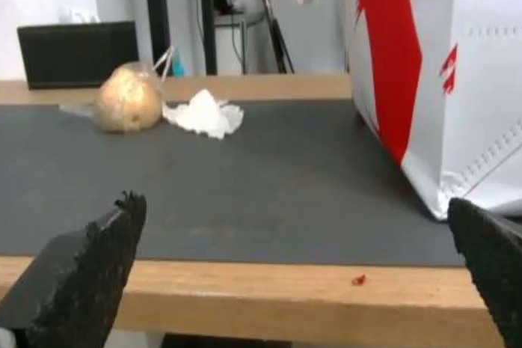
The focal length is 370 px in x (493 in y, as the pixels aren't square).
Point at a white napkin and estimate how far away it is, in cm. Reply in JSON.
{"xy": [209, 116], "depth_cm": 48.6}
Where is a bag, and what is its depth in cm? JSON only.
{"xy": [485, 43], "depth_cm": 23.0}
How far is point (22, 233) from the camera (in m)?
0.293
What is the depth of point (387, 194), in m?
0.316
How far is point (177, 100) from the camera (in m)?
0.649
